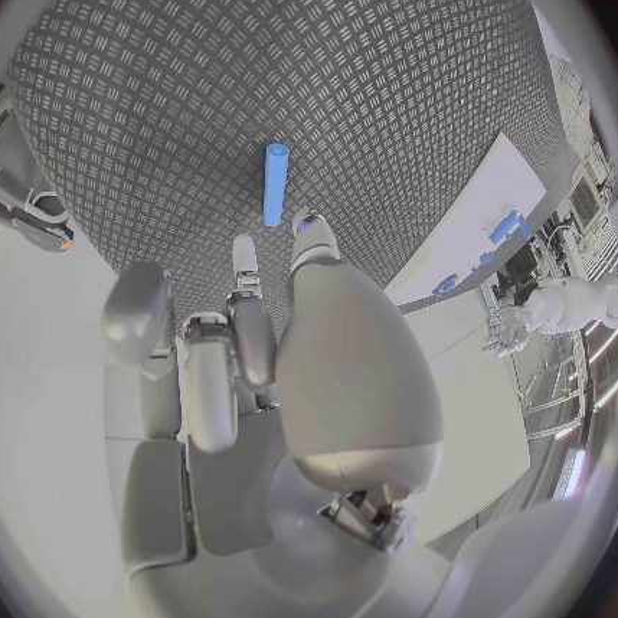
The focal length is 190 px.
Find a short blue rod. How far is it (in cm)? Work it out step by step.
Position in the image: (275, 183)
Opposite edges: (274, 225), (277, 143)
Apparent size = √((277 − 274)² + (225 − 143)²) = 82 px
True size ≈ 5.1 cm
Depth = focal length × true size / apparent size = 190 × 5.1 / 82 = 11.8 cm
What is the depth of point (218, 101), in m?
0.082
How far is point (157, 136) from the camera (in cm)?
8.3
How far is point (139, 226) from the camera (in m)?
0.123
